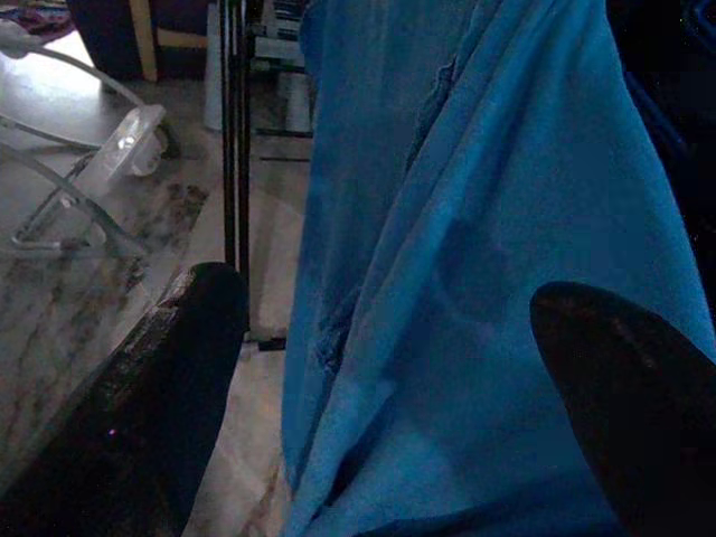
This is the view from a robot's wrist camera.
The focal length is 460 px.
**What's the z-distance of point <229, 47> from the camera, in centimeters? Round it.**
around 59 cm

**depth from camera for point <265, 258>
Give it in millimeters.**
around 947 mm

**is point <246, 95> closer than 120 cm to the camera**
yes

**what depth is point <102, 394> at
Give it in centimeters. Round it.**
around 6 cm

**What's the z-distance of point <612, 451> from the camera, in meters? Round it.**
around 0.07 m

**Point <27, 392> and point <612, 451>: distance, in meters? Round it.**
around 0.82 m

